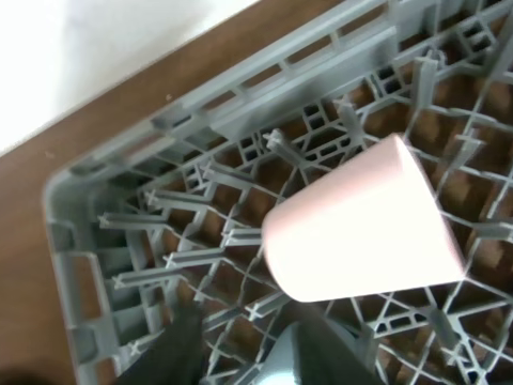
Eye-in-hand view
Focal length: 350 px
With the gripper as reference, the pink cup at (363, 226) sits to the right.
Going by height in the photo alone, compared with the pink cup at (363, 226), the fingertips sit lower.
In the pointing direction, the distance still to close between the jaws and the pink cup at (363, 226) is 6.1 cm.
